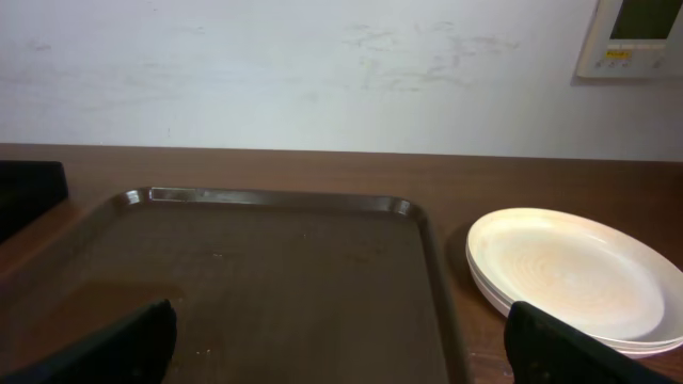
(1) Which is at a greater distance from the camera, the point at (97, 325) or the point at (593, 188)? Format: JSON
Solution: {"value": "point at (593, 188)"}
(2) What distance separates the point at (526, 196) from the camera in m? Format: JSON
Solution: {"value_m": 0.499}
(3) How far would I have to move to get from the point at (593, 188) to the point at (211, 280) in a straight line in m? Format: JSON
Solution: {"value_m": 0.556}
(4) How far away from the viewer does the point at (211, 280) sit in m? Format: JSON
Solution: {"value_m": 0.340}
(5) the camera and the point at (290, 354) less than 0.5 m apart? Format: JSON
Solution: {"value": true}
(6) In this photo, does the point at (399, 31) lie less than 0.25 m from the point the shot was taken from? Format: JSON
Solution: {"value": false}
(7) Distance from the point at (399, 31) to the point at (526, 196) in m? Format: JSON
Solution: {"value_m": 0.316}
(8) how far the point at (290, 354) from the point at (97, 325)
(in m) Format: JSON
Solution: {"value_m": 0.168}
